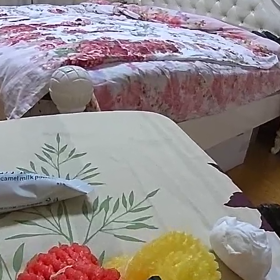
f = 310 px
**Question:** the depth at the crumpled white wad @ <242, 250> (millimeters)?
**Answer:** That's 212 millimeters.

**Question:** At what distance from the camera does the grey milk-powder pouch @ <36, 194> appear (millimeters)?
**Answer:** It's about 244 millimeters away.

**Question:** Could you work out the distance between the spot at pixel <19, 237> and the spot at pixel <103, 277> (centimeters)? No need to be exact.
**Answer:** Best guess: 12 centimeters.

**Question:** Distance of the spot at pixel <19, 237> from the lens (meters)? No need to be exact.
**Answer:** 0.22 meters, roughly.

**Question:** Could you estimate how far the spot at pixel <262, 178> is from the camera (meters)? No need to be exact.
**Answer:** Approximately 1.65 meters.

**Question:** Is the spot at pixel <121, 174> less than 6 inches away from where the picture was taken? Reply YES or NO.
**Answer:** NO

